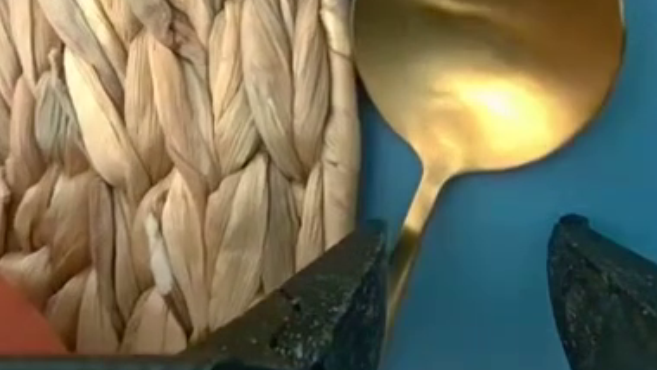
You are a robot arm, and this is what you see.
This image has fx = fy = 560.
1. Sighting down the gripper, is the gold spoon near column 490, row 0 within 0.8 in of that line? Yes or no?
no
